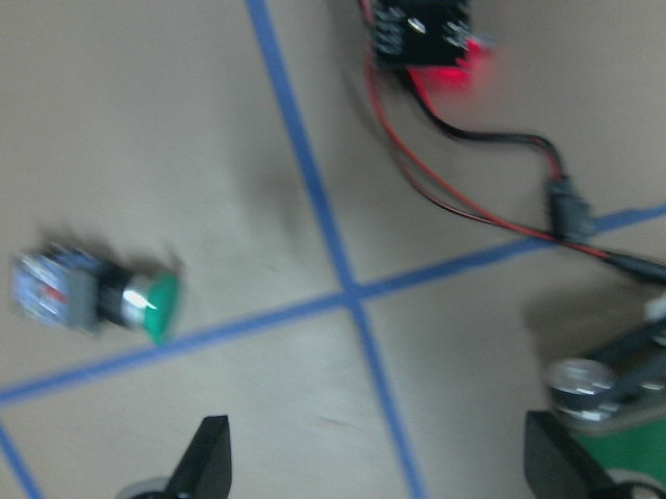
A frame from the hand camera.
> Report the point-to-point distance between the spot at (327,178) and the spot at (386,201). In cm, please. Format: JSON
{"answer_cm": 3.6}
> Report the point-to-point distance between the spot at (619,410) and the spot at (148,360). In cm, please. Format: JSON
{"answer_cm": 26.0}
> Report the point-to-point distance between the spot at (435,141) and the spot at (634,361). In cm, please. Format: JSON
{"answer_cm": 15.1}
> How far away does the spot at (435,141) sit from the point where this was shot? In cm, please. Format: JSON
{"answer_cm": 26.9}
